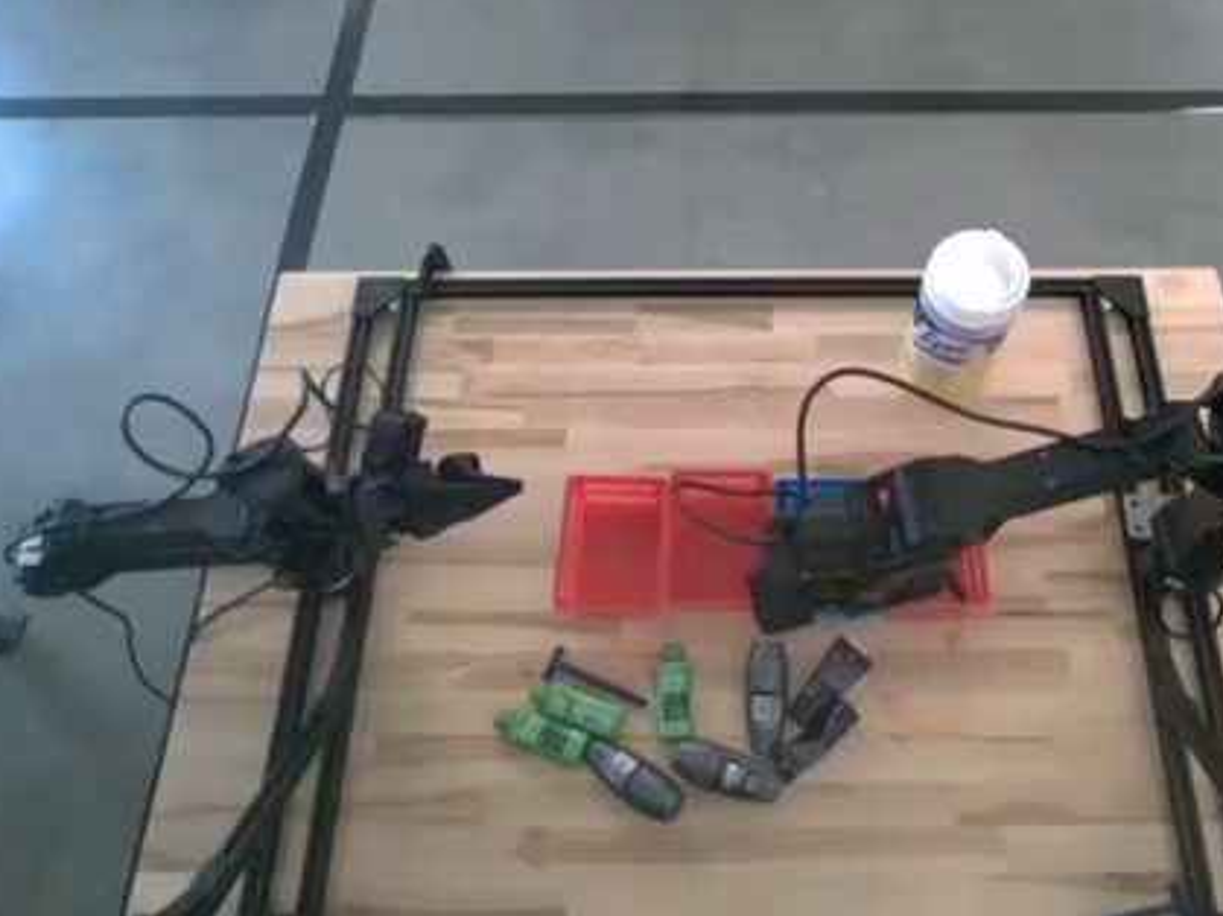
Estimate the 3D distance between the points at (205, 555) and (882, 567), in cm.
66.4
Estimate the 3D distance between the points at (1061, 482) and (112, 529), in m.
0.832
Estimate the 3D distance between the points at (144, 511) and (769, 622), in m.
0.590
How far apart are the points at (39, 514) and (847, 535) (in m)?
0.791
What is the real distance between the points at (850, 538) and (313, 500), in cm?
46.7
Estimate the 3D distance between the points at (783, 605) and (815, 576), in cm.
9.0
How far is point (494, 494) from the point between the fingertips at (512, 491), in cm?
2.8
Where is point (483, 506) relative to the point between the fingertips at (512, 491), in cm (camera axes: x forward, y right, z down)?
-2.7, -1.9, 1.1
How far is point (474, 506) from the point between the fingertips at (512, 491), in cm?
4.0
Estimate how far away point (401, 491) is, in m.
0.796
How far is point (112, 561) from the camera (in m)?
0.913
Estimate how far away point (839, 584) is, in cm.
82.7
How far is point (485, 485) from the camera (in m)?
0.871
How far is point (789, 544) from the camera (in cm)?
74.1
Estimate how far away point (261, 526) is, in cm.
82.3
